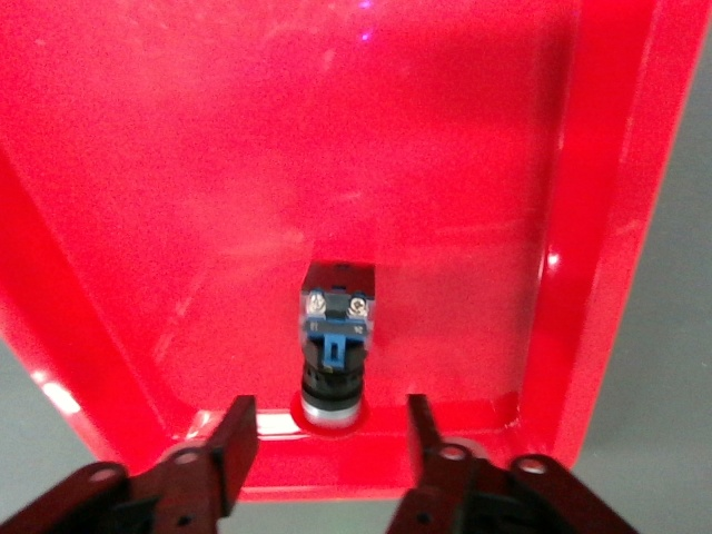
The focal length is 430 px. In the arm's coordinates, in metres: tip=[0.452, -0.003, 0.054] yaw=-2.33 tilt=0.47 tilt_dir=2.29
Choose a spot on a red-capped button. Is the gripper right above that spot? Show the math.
Red-capped button: pixel (334, 350)
Where the gripper would land: (336, 401)
Gap right in the image ≈ 0.000 m
Gap up in the image ≈ 0.025 m
Image right, in the arm's axes = (cos(yaw), sin(yaw)) = (cos(-2.33), sin(-2.33)) = (-0.688, -0.725)
Image up, in the arm's axes = (-sin(yaw), cos(yaw)) = (0.725, -0.688)
Move = gap right × image right + gap up × image up = 0.000 × (-0.688, -0.725) + 0.025 × (0.725, -0.688) = (0.018, -0.017) m
Goal = tip + move = (0.452, -0.003) + (0.018, -0.017) = (0.470, -0.020) m
Length of the move = √(0.018² + (-0.017)²) = 0.025 m
Lined up (within 0.02 m)? 0.025 ≥ 0.02, so no
